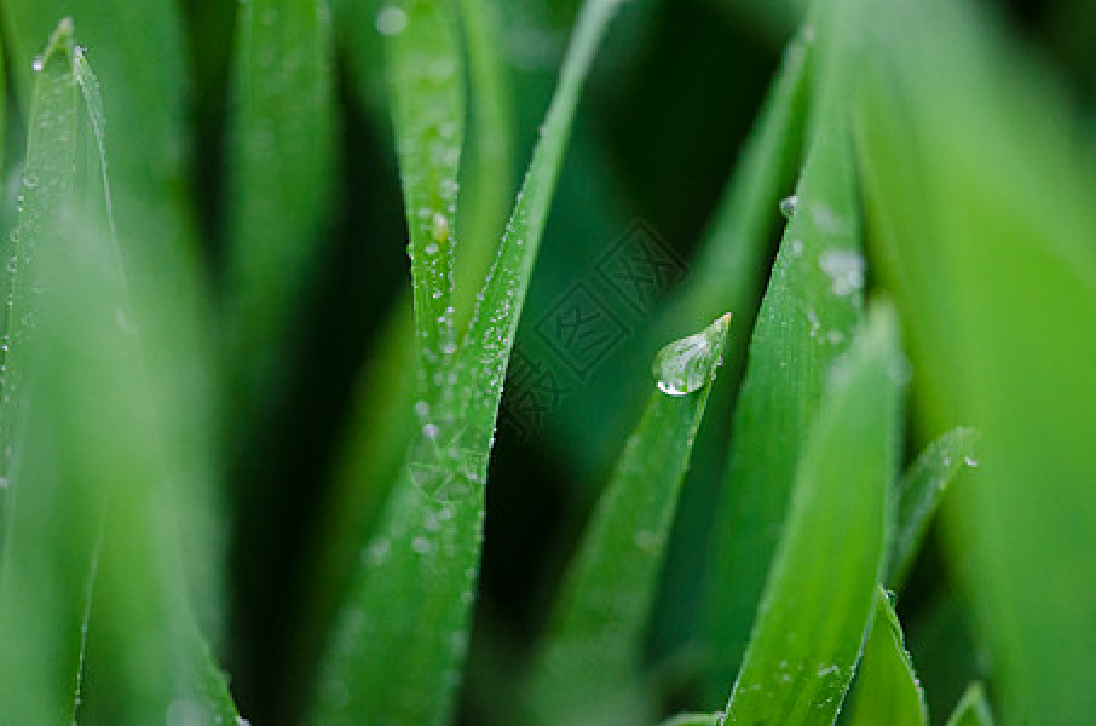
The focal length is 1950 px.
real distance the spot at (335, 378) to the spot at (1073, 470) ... 2 inches
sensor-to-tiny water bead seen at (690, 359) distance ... 4 inches
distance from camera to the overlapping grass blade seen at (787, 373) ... 4 inches
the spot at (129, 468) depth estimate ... 4 inches
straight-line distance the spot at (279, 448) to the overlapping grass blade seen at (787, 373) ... 2 inches
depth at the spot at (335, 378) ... 6 inches
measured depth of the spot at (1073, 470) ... 4 inches
